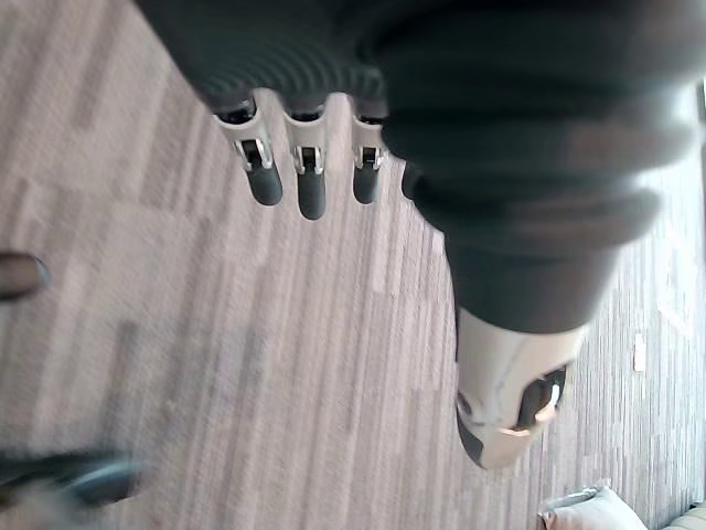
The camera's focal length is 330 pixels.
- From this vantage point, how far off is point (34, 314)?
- 451 mm
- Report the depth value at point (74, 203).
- 478 mm
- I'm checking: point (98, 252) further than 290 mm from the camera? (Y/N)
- Y
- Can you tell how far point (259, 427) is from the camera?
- 614 mm
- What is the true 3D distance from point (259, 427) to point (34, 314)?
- 376 mm
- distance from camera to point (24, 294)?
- 446 mm
